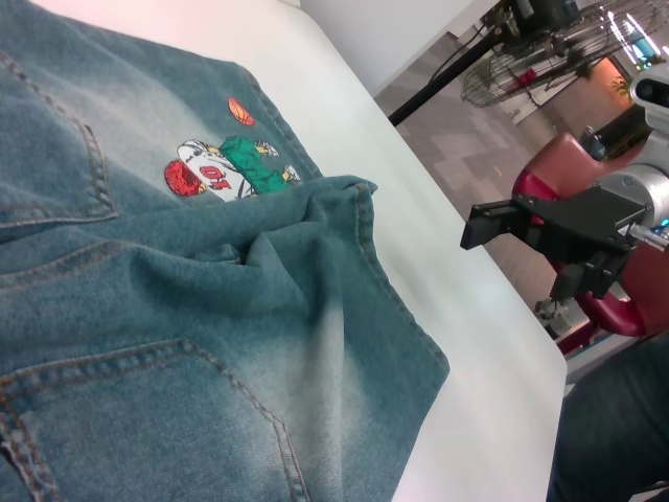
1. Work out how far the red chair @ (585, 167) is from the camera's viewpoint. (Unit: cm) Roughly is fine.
166
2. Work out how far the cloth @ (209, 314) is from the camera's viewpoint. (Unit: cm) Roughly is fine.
32
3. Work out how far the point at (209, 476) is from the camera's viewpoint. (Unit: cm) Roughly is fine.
26
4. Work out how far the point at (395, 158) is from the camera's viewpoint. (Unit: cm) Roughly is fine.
79
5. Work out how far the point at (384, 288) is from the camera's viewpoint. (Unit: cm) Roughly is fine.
50
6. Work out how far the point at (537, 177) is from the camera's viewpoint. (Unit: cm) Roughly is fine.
169
